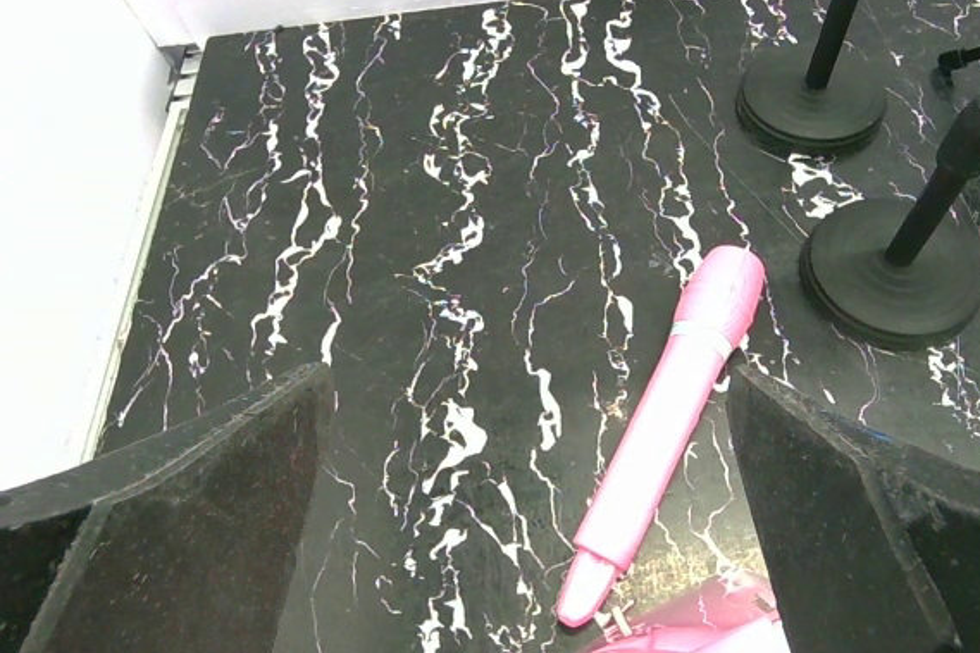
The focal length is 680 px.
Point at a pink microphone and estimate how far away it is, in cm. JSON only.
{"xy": [717, 304], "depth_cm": 39.4}
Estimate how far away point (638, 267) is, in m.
0.46
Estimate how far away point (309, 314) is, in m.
0.46
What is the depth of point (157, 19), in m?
0.61
